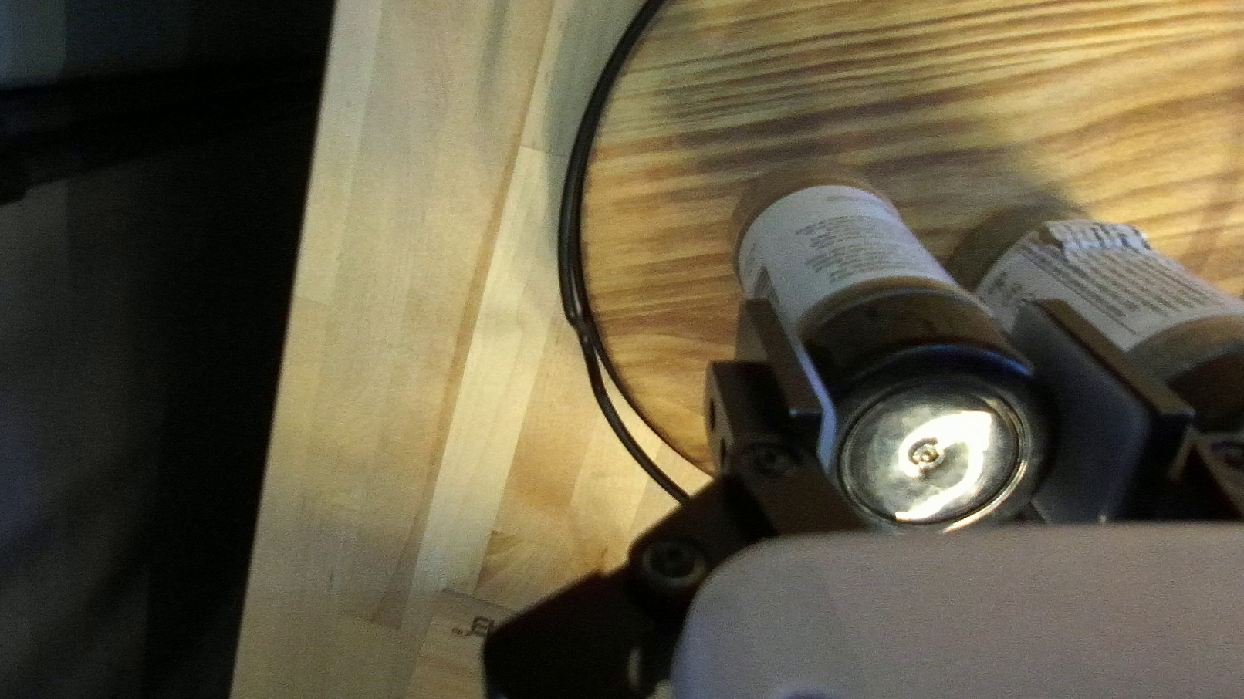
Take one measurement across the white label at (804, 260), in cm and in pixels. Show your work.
True size ≈ 4.1 cm
Opposite edges: (742, 280), (907, 227)
Apparent size = √((907 - 742)² + (280 - 227)²) = 173 px
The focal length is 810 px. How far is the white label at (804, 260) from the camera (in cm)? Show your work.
Distance from the camera = focal length · true size / apparent size = 810 · 4.1 / 173 = 19.2 cm
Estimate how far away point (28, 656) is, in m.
0.479
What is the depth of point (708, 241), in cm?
26.9
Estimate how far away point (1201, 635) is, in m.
0.070
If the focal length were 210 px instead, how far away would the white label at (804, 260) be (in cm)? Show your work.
Distance from the camera = focal length · true size / apparent size = 210 · 4.1 / 173 = 5.0 cm
